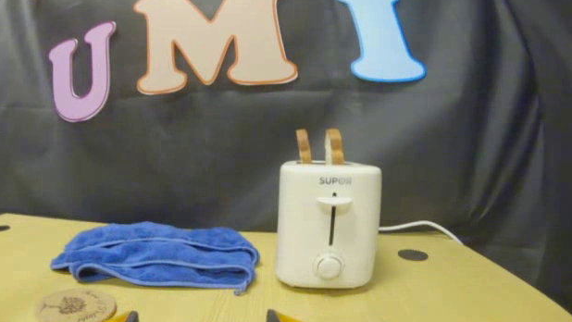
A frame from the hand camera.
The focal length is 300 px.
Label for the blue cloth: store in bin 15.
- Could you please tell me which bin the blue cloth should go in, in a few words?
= Bin 15
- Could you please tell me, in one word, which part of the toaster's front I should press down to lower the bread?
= Lever
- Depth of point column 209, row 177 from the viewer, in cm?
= 71.1
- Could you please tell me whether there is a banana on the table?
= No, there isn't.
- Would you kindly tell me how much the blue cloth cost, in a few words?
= I can't tell from the photo.
